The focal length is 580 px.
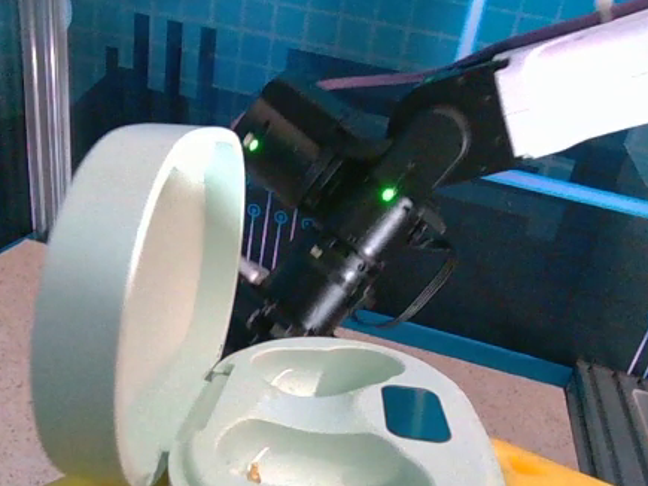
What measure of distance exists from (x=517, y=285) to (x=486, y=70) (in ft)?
1.442

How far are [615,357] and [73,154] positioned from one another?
0.745 metres

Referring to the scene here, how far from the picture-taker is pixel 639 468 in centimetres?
54.9

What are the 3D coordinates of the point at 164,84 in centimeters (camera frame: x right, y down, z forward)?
(-19.5, -19.4, 71.6)

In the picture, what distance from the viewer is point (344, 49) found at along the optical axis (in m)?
0.646

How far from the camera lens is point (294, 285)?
0.352 m

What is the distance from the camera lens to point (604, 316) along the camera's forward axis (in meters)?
0.678

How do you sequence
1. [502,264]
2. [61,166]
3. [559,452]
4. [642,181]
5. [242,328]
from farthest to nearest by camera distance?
[61,166], [502,264], [642,181], [559,452], [242,328]

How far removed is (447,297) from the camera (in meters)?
0.722

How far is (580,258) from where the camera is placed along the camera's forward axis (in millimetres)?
661

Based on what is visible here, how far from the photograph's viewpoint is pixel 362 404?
80mm

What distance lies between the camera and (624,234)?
2.096 ft

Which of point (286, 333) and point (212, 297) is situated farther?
point (286, 333)

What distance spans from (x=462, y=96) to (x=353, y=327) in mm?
445

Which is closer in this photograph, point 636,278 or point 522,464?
point 522,464

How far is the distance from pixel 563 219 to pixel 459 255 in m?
0.124

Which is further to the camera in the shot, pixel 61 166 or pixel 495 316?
pixel 61 166

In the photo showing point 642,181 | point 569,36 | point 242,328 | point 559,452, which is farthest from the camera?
point 642,181

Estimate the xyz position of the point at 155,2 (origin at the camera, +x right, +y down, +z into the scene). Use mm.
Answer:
(-196, -279, 681)

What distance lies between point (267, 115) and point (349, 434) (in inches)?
11.85

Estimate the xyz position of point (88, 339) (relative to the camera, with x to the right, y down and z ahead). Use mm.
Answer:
(-25, 10, 60)

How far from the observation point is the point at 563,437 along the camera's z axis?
0.578m

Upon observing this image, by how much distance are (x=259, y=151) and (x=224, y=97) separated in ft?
1.209
